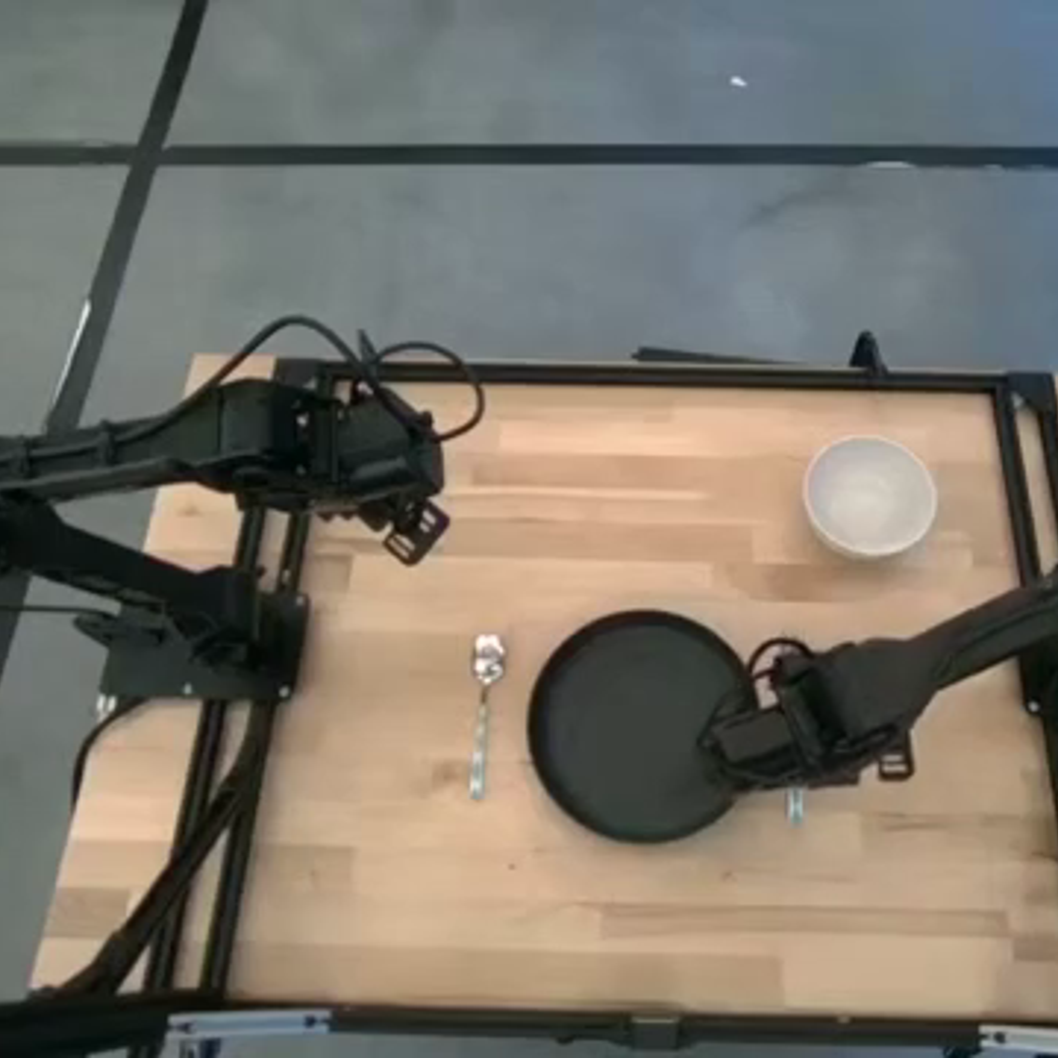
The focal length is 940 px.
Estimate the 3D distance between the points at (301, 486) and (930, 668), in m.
0.466
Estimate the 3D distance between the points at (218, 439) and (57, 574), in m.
0.262
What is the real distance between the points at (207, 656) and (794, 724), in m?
0.595
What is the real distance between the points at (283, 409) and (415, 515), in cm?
17.5
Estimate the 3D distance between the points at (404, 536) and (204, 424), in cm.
20.7
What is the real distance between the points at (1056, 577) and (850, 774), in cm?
29.7
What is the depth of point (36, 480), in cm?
64.1
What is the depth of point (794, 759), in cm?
72.8
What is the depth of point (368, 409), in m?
0.783
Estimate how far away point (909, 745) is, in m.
0.841
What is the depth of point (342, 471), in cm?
68.4
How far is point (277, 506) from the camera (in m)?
0.701
